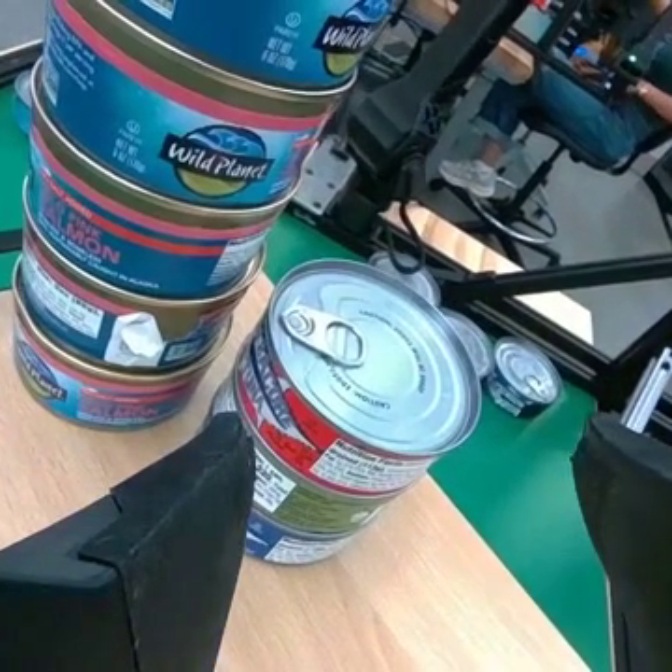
Prompt: How wide does the top lid at (370, 351) measure?
Options: 14.3 in | 3.2 in | 6.8 in
Response: 3.2 in

Prompt: dist the top lid at (370, 351) to the bluish tin at (290, 43)?
Options: 6.7 in | 1.4 in | 4.0 in | 2.4 in
Response: 4.0 in

Prompt: Which of the top lid at (370, 351) and the bluish tin at (290, 43) is at the front, depth-wise?
Options: the top lid | the bluish tin
Response: the bluish tin

